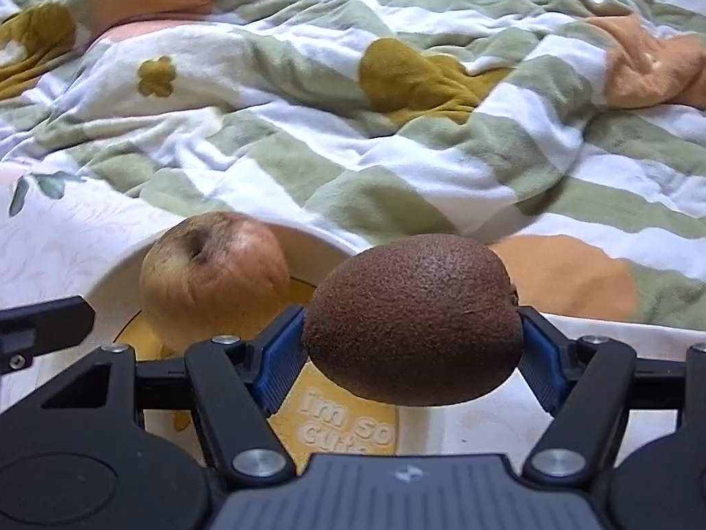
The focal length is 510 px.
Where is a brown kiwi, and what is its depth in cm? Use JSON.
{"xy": [415, 318], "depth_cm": 11.4}
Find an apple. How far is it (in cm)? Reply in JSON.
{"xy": [216, 277], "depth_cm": 19.6}
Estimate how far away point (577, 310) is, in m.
0.398
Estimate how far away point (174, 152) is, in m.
0.593
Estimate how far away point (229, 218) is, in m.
0.222
